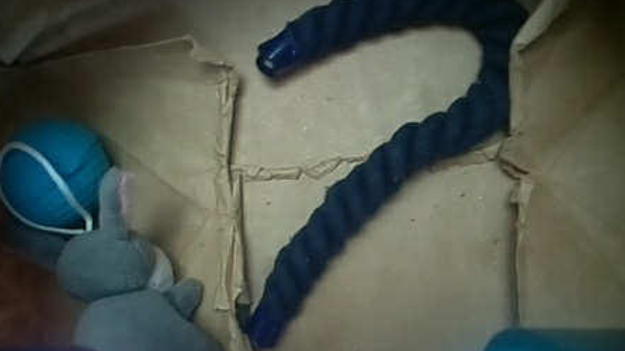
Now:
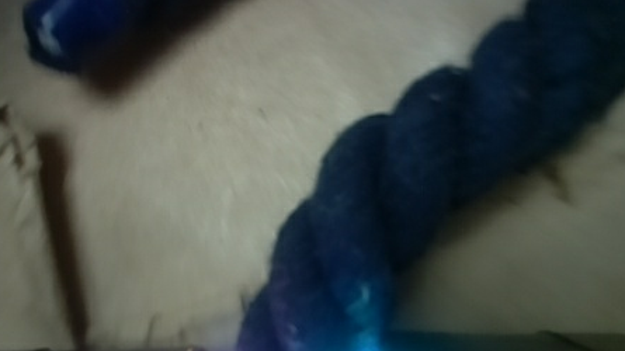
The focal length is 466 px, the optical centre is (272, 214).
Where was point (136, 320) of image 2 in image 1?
[254, 167]
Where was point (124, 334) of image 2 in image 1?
[248, 171]
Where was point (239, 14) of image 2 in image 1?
[333, 56]
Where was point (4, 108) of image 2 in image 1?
[232, 67]
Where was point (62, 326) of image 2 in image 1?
[224, 160]
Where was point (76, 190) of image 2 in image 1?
[243, 106]
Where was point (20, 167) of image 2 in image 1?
[227, 91]
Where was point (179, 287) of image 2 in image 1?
[275, 158]
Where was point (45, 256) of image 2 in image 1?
[226, 129]
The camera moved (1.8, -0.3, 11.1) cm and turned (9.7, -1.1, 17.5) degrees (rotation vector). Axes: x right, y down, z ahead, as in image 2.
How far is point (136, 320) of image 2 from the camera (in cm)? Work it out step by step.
Match in image 1: (254, 167)
Lens distortion: small
With the camera's turn undone = (254, 167) rotated by (-9.7, 1.1, -17.5) degrees = (262, 251)
Parallax in x = 262 - 136 = 126 px
Pixels from centre = 262 - 272 = -10 px
Depth = (focal length · move right - pixels from centre · move ahead) / parallax = (466 · 1.8 - (-10) · 11.1) / 126 = (838.8 - (-111)) / 126 = 949.8 / 126 = 7.5 cm
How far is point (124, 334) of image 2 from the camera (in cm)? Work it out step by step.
Match in image 1: (248, 171)
Lens distortion: small
With the camera's turn undone = (248, 171) rotated by (-9.7, 1.1, -17.5) degrees = (257, 257)
Parallax in x = 257 - 124 = 133 px
Pixels from centre = 257 - 272 = -15 px
Depth = (focal length · move right - pixels from centre · move ahead) / parallax = (466 · 1.8 - (-15) · 11.1) / 133 = (838.8 - (-166.5)) / 133 = 1005.3 / 133 = 7.6 cm
